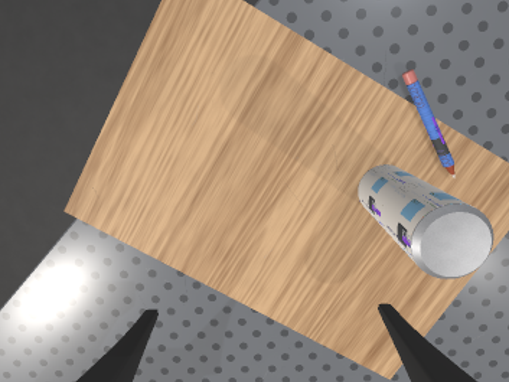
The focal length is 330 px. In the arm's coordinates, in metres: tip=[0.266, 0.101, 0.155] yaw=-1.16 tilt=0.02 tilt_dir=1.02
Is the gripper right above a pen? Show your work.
Pen: pixel (428, 120)
Spot straight below the gripper: (265, 191)
Error right in the image ≈ 0.159 m
Error up in the image ≈ 0.069 m
Image right, in the arm's axes = (cos(yaw), sin(yaw)) = (cos(-1.16), sin(-1.16)) = (0.399, -0.917)
Image up, in the arm's axes = (-sin(yaw), cos(yaw)) = (0.917, 0.399)
Move = error right × image right + error up × image up = 0.159 × (0.399, -0.917) + 0.069 × (0.917, 0.399) = (0.127, -0.118) m
Target = tip + move = (0.266, 0.101) + (0.127, -0.118) = (0.393, -0.017) m
Distance to move = √(0.127² + (-0.118)²) = 0.173 m
Lined up (within 0.02 m)? 0.173 ≥ 0.02, so no
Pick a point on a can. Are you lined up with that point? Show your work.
Can: pixel (427, 222)
Spot straight below the gripper: (265, 191)
Error right in the image ≈ 0.103 m
Error up in the image ≈ 0.014 m (measured in the arm's xy plane; from this camera angle, the point appears below the landing spot)
Image right, in the arm's axes = (cos(yaw), sin(yaw)) = (cos(-1.16), sin(-1.16)) = (0.399, -0.917)
Image up, in the arm's axes = (-sin(yaw), cos(yaw)) = (0.917, 0.399)
Move = error right × image right + error up × image up = 0.103 × (0.399, -0.917) + 0.014 × (0.917, 0.399) = (0.054, -0.089) m
Target = tip + move = (0.266, 0.101) + (0.054, -0.089) = (0.320, 0.012) m
Distance to move = √(0.054² + (-0.089)²) = 0.104 m
Lined up (within 0.02 m)? 0.104 ≥ 0.02, so no
